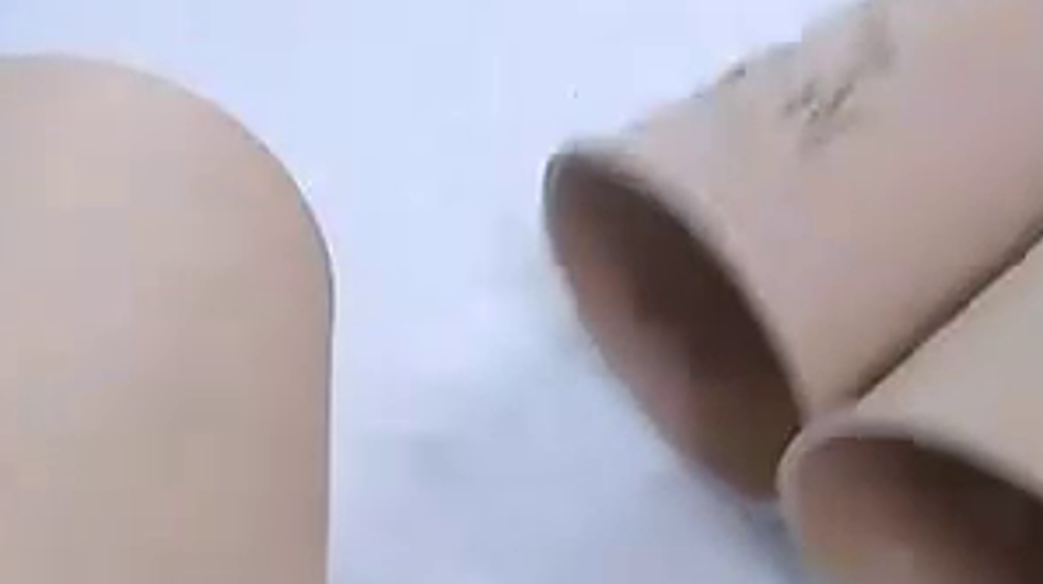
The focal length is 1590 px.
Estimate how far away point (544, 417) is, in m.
0.282
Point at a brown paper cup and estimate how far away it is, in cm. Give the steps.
Pixel: (796, 222)
Opposite edges: (752, 60), (968, 294)
Apparent span = √((968 - 752)² + (294 - 60)²) = 318 px
True span ≈ 4.3 cm
Distance from the camera = focal length · true span / apparent span = 1590 · 4.3 / 318 = 21.5 cm
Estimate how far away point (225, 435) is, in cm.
13.1
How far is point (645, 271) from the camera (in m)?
0.251
